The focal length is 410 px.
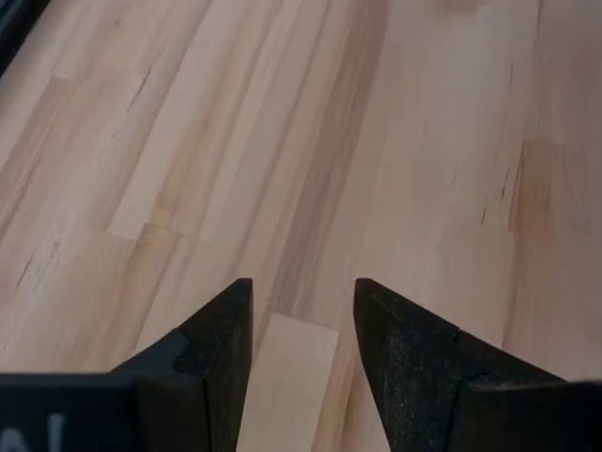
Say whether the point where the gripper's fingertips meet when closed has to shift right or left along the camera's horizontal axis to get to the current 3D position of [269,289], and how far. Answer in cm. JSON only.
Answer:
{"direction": "left", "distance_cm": 2.3}

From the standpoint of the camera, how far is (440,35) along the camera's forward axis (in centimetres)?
32.6

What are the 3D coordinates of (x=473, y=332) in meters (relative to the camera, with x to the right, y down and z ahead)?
(0.102, 0.063, 0.247)

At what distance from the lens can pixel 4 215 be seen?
0.260 meters

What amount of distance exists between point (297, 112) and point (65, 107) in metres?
0.174

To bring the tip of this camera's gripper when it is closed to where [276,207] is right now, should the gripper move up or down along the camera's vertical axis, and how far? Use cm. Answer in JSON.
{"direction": "up", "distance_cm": 3.2}

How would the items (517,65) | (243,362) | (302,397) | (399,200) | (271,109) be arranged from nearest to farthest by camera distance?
(243,362) → (302,397) → (399,200) → (271,109) → (517,65)

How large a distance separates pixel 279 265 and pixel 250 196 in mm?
52

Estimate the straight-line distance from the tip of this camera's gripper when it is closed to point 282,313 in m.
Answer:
0.141

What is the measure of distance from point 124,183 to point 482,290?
24.3 centimetres

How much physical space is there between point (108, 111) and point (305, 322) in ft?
0.687

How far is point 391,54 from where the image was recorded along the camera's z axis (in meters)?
0.319

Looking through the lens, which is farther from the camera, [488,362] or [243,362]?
[243,362]

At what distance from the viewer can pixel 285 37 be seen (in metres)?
0.322

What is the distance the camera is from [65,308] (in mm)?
241

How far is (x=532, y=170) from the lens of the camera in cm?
28.6

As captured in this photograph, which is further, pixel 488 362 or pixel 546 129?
pixel 546 129

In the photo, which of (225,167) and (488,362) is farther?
(225,167)

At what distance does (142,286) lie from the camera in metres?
0.248

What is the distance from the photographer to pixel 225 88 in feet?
0.993

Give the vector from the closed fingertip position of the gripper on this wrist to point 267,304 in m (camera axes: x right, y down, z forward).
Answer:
(-0.023, 0.028, 0.138)

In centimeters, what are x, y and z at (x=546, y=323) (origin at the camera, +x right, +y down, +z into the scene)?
(14.6, 5.8, 25.0)

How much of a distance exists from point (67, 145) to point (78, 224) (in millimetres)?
64

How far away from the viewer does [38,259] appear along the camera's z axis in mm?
251

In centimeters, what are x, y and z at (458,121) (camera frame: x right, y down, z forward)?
(11.2, -7.5, 29.9)

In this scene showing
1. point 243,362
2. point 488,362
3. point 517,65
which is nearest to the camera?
point 488,362

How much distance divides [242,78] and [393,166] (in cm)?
13.1
